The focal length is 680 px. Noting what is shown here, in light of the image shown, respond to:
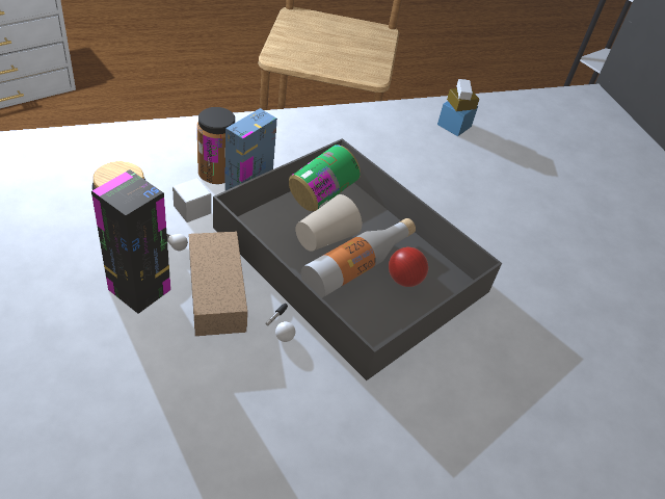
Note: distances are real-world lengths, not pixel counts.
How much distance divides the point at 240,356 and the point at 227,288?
10.6 centimetres

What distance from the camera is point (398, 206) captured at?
127.4 cm

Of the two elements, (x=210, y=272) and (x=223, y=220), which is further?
(x=223, y=220)

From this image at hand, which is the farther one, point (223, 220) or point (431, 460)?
point (223, 220)

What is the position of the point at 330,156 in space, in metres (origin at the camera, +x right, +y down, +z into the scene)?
(-0.003, -0.160, 1.177)

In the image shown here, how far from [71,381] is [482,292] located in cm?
66.7

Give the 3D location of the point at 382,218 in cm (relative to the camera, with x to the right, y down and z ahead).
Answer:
(9.5, -5.8, 128.4)

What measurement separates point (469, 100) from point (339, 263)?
560 mm

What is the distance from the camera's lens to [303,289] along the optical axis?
1060 mm

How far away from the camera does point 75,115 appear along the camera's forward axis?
2636mm

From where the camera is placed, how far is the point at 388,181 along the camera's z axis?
126.6cm

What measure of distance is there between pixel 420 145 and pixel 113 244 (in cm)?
72.8

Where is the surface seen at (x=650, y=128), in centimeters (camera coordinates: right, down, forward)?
(74.3, -28.3, 159.5)

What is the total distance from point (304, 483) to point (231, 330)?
26.6 centimetres

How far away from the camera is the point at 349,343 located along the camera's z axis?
1024 millimetres

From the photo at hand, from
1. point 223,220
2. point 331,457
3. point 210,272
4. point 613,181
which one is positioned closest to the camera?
point 331,457

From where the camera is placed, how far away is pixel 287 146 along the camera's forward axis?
1.41 meters

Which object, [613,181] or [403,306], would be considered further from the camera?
[613,181]

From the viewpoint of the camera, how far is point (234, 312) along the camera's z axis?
1027mm

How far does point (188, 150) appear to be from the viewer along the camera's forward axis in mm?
1358

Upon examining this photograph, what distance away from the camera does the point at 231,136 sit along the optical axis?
116.2cm

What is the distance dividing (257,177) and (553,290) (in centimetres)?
56.3

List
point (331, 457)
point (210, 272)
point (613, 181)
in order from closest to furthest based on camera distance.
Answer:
point (331, 457), point (210, 272), point (613, 181)
